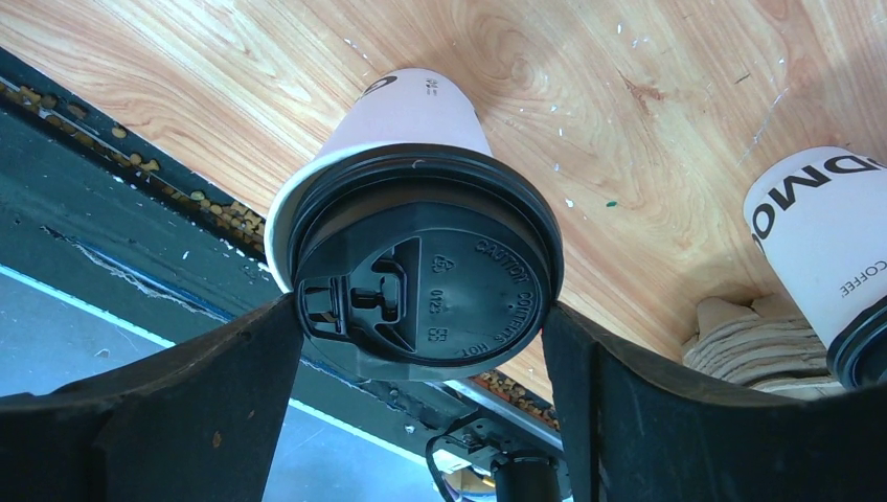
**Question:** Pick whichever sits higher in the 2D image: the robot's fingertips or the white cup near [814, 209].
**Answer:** the white cup near [814, 209]

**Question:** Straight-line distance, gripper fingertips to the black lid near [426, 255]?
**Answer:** 37 millimetres

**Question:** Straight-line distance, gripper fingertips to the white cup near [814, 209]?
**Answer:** 201 millimetres

